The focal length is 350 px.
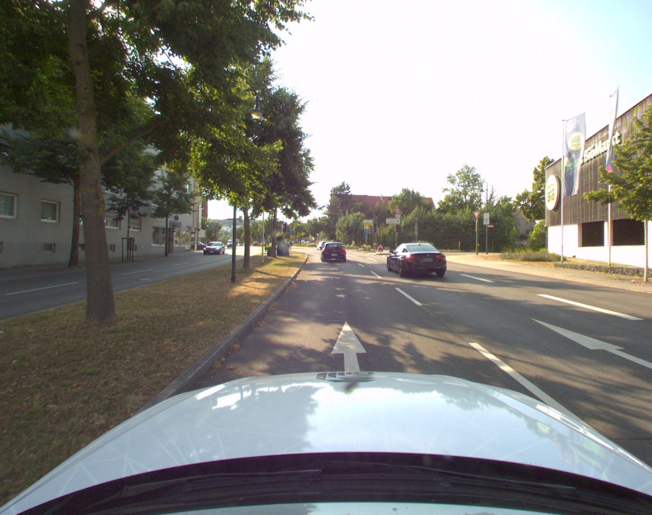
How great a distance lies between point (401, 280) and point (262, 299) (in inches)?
247

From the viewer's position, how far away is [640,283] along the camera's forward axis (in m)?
11.3

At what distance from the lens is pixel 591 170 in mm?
22862

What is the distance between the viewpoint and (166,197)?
33746 millimetres

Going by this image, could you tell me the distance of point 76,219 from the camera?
814 inches

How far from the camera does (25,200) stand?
20.0 metres

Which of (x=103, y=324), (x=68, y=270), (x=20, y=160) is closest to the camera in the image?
(x=103, y=324)

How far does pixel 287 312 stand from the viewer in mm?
7747

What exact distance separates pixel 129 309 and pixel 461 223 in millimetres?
52515

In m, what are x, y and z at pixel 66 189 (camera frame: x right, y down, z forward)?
(-16.58, -4.36, 23.12)

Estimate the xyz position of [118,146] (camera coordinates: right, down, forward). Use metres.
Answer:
(-3.35, -1.78, 5.79)

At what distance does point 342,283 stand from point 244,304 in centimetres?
515

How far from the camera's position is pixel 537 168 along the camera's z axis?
3432 cm

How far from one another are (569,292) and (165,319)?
1036 centimetres

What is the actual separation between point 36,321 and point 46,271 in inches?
613

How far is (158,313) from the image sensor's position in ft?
22.8

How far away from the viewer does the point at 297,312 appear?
7.78m

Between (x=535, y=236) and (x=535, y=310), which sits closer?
(x=535, y=310)

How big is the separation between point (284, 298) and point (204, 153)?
439cm

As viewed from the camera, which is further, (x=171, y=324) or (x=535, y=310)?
(x=535, y=310)

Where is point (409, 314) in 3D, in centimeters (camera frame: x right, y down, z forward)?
(175, 116, 728)

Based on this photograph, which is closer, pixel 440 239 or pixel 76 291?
pixel 76 291

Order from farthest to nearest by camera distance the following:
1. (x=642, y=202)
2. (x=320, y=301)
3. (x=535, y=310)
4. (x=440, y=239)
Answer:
(x=440, y=239), (x=642, y=202), (x=320, y=301), (x=535, y=310)
